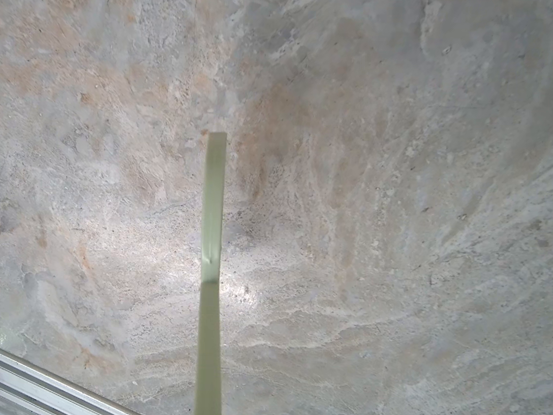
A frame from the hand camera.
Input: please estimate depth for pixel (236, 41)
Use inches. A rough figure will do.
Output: 9 inches
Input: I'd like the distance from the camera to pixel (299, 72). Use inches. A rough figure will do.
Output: 9 inches
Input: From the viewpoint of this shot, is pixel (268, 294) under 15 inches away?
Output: yes
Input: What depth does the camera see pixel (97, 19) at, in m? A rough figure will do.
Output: 0.23 meters
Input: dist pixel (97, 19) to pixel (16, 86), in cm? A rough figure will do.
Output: 8 centimeters
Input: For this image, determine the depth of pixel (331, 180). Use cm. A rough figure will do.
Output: 25 centimeters
